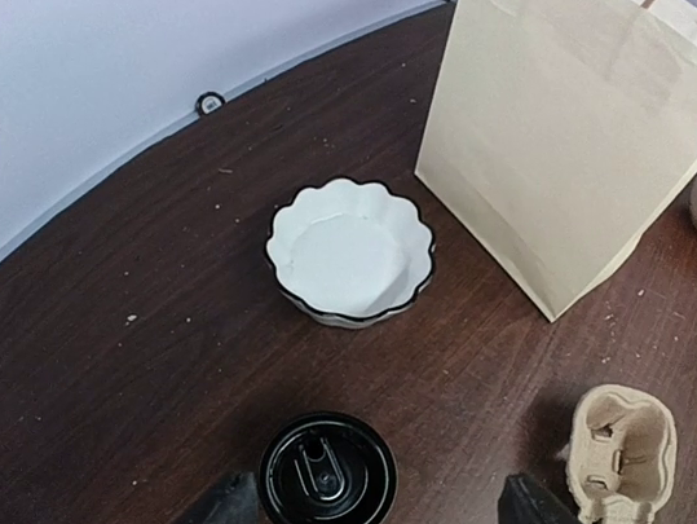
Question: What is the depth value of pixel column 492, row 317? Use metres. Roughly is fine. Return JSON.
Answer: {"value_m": 0.37}

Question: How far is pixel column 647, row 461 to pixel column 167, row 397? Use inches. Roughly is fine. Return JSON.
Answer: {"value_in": 16}

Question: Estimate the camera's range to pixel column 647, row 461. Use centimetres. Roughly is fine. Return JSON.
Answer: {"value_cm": 27}

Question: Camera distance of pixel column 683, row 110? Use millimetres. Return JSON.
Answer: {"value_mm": 183}

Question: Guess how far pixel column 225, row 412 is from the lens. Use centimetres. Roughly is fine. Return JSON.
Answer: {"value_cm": 32}

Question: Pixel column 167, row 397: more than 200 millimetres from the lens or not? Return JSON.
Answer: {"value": true}

